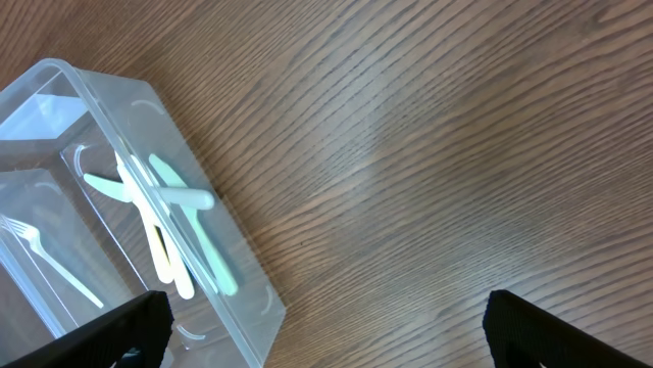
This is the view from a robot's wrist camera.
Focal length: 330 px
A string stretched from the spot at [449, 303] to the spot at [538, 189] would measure 13.3 cm.
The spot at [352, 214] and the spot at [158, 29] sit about 26.8 cm from each other.
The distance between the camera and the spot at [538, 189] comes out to 28.0 cm.
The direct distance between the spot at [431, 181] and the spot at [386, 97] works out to 8.5 cm.
